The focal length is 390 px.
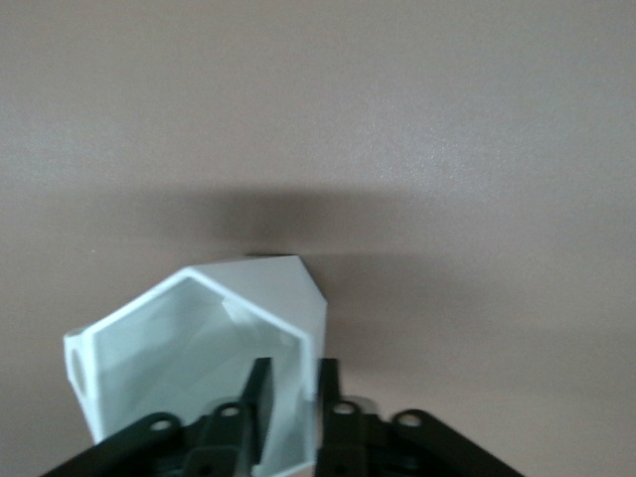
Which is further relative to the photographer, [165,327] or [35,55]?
[35,55]

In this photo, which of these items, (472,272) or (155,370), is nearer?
(155,370)

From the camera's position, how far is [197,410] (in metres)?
0.15

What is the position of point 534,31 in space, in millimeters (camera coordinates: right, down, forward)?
(102, -99, 181)

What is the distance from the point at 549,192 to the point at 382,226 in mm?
84

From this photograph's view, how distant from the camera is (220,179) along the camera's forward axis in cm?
20.8

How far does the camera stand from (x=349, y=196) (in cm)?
20.2

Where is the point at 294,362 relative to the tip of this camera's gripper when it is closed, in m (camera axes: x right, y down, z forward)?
(-0.002, 0.000, 0.023)

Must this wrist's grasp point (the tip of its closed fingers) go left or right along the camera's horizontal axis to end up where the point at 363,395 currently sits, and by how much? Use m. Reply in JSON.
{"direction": "right", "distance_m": 0.035}

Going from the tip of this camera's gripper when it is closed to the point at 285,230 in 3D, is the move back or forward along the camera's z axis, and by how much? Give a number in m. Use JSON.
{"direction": "forward", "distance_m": 0.045}

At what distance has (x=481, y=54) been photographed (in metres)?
0.18

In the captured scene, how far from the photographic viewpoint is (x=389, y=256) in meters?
0.20

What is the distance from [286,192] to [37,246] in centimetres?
15.4

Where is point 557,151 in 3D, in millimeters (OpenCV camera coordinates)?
(117, -44, 188)

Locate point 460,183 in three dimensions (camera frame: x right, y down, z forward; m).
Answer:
(0.071, -0.029, 0.195)

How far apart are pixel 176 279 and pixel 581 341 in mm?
203

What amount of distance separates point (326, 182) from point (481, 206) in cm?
8.0

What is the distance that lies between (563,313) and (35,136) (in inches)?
12.00

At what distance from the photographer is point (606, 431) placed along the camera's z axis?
0.20m

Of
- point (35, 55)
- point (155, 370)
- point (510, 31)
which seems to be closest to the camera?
point (155, 370)

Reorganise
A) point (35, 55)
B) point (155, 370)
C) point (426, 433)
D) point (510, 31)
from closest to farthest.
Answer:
point (426, 433)
point (155, 370)
point (510, 31)
point (35, 55)

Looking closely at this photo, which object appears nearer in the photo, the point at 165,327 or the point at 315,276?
the point at 165,327

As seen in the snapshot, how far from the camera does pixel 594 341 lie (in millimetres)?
199

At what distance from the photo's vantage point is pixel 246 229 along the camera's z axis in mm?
211

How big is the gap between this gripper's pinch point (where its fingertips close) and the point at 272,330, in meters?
0.05

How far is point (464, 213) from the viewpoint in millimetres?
197

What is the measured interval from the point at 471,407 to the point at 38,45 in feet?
1.02
